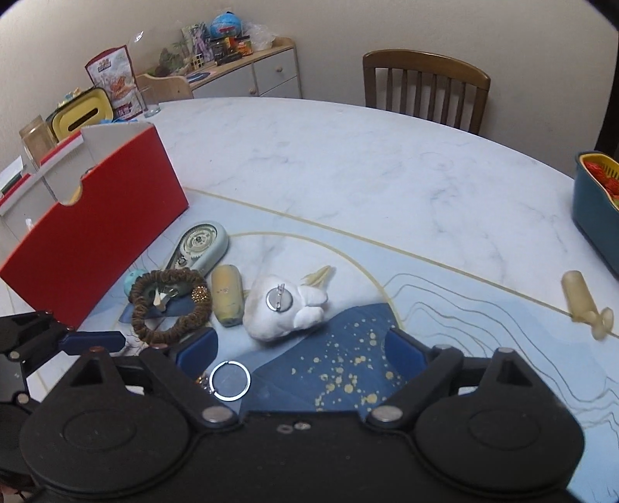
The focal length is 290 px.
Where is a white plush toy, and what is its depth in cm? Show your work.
Position in the image: (280, 306)
Edges: (244, 311), (327, 299)
Size in the image = sqrt((327 - 244)^2 + (311 - 299)^2) = 84 px
True size ≈ 5.8 cm
Depth = focal length * true size / size in the image = 290 * 5.8 / 84 = 20.0 cm
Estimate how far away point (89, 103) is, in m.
0.509
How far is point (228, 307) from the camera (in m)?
0.203
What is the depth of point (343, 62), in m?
0.925
